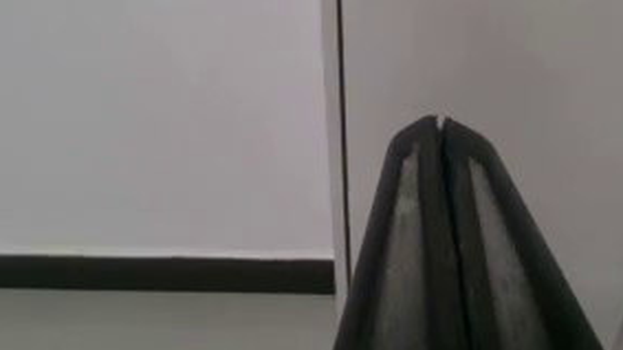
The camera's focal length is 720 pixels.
### What's the camera's distance to the surface at (197, 115)?
roughly 0.935m

### What depth does the camera see the surface at (212, 293) at?
roughly 1.166m

### Please report the distance between the lens and the surface at (401, 25).
roughly 0.466m

### Depth of the surface at (128, 346) minus depth of the surface at (331, 16)?
roughly 0.666m

### What's the z-distance of the surface at (370, 53) from the camera?
roughly 0.482m

### From this vantage point, how far off is the surface at (302, 208)?
roughly 1.039m

